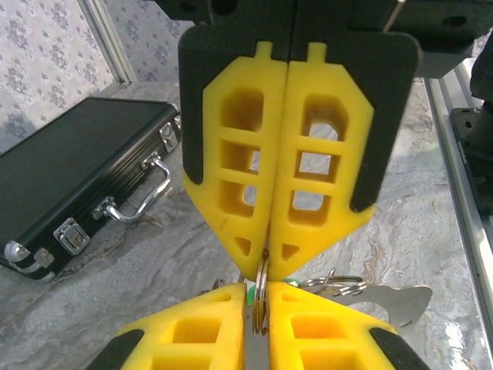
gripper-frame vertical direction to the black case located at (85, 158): down
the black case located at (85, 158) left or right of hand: left
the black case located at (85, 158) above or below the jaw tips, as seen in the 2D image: above
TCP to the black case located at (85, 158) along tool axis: 297 millimeters
